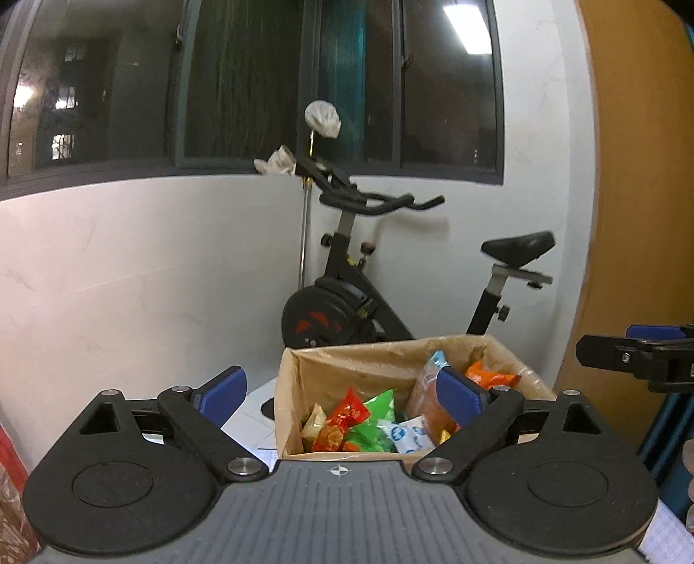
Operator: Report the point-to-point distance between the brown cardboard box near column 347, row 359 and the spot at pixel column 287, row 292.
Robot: ~1.24 meters
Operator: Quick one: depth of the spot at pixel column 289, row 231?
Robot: ~1.59 meters
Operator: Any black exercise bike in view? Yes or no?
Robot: yes
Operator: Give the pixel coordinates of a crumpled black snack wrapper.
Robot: no crumpled black snack wrapper in view
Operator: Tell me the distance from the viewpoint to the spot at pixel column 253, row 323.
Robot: ~1.43 meters
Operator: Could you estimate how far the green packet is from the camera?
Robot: ~0.36 meters
